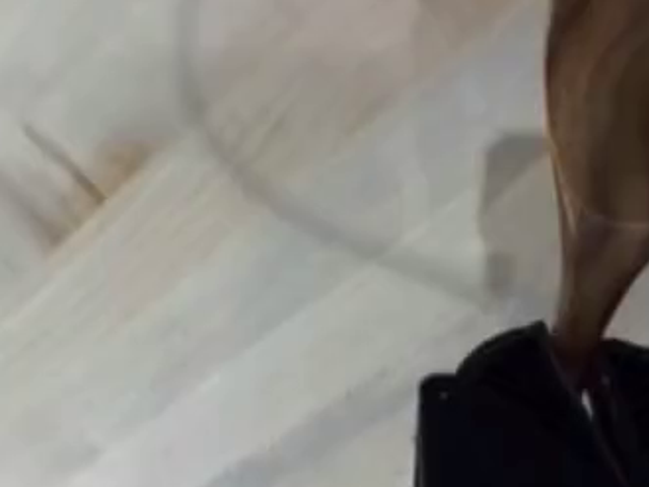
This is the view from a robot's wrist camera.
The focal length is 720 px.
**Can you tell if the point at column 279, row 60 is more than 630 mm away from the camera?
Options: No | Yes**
No

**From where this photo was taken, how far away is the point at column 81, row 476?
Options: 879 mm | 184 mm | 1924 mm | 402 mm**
402 mm

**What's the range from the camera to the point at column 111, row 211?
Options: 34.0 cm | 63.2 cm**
34.0 cm

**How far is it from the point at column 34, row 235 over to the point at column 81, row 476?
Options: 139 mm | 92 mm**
139 mm

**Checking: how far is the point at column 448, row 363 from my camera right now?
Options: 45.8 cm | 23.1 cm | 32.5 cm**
32.5 cm

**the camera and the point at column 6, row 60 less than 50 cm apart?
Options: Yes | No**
Yes

